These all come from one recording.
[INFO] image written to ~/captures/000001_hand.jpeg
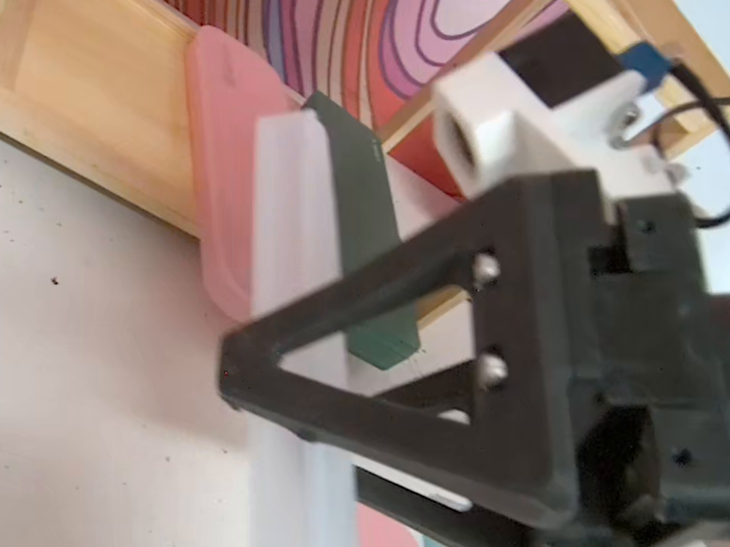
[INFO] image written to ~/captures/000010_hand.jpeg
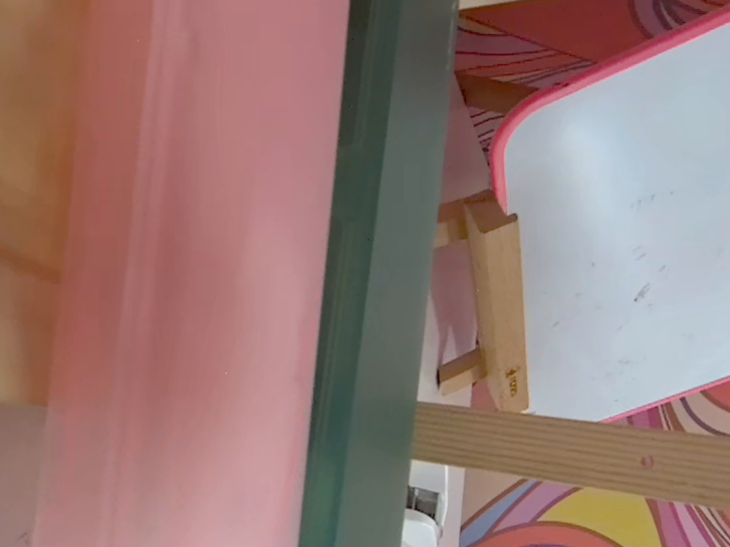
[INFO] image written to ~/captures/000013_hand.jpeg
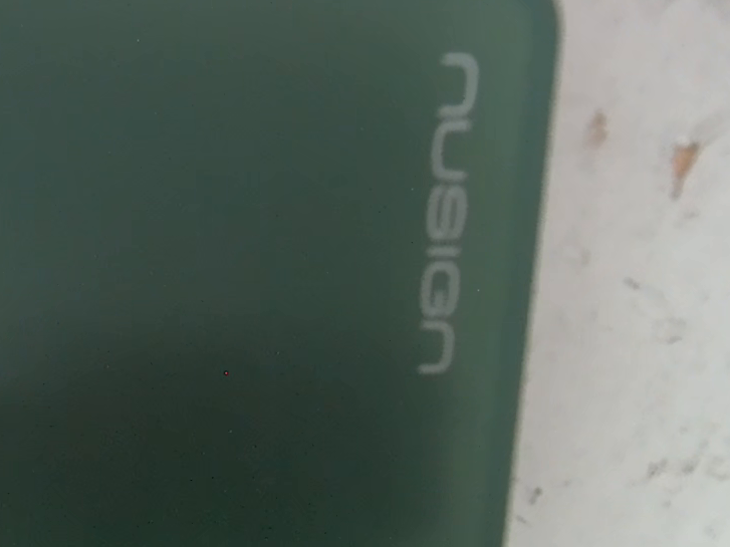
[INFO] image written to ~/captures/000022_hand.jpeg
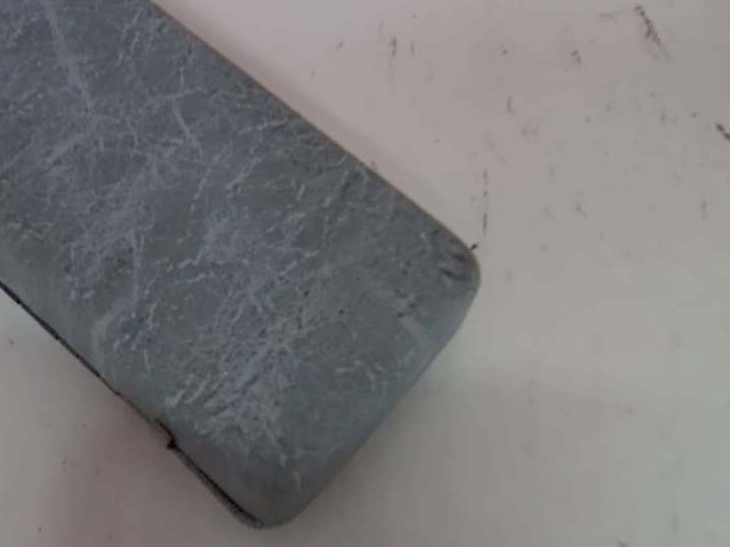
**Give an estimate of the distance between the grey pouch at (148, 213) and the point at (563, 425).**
approx. 9.6 centimeters

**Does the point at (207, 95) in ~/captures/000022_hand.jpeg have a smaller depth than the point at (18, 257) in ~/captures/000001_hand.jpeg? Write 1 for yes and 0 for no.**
1

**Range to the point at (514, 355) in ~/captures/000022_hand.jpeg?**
approx. 15.7 centimeters

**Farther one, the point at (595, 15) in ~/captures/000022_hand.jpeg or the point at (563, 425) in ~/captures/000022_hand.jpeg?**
the point at (595, 15) in ~/captures/000022_hand.jpeg

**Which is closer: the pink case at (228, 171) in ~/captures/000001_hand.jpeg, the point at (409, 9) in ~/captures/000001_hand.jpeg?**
the pink case at (228, 171) in ~/captures/000001_hand.jpeg

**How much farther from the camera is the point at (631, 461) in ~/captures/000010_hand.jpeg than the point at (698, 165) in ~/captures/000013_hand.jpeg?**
13.0 centimeters

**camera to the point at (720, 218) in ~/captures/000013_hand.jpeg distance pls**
approx. 10.2 centimeters

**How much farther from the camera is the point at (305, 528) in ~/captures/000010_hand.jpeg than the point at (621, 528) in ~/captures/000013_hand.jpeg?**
6.0 centimeters

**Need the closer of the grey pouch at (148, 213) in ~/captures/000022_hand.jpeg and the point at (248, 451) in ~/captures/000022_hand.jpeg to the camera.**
the point at (248, 451) in ~/captures/000022_hand.jpeg

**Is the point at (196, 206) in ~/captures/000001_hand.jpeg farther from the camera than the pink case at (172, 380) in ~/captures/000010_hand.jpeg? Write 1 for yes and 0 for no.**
1

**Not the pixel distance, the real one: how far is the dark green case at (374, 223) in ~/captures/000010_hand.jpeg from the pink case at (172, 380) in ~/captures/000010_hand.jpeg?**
approx. 8.9 centimeters

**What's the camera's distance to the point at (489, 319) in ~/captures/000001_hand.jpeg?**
approx. 15.7 centimeters

